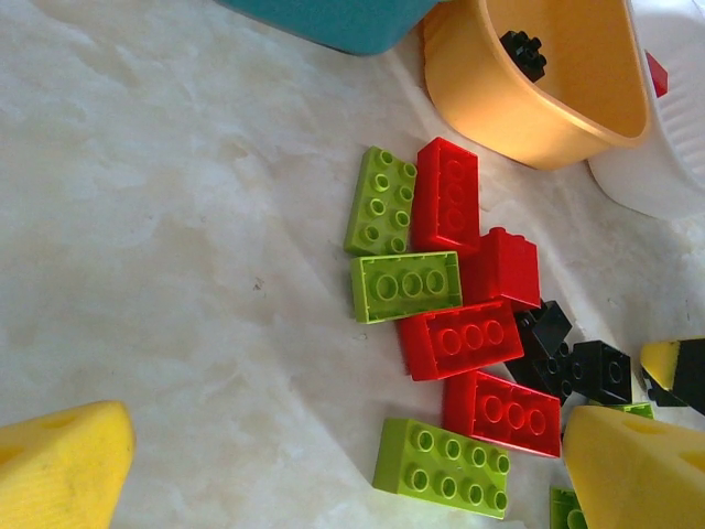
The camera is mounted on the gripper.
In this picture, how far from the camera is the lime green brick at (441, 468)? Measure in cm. 19.4 cm
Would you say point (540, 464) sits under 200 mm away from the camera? no
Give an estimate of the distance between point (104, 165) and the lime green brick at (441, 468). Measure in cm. 19.6 cm
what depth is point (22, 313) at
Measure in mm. 151 mm
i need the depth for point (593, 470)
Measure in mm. 85 mm
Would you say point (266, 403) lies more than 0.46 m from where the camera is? no
